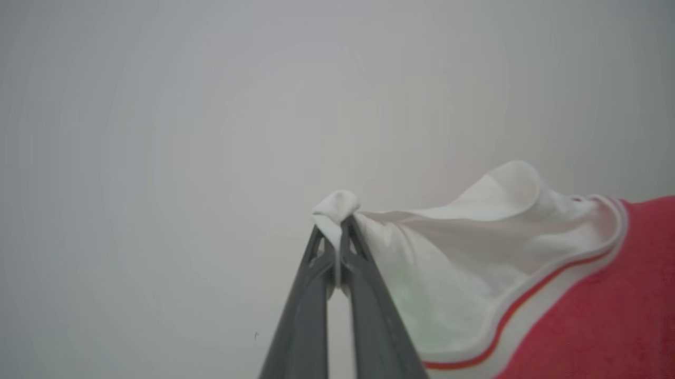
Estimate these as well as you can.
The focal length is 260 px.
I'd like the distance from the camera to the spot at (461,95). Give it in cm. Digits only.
29.7
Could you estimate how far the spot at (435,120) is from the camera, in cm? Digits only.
30.0
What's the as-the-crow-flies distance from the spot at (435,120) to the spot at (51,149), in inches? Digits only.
18.4
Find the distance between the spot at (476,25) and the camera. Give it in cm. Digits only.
30.3
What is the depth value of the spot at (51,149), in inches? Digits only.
11.9
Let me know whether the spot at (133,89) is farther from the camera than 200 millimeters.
Yes
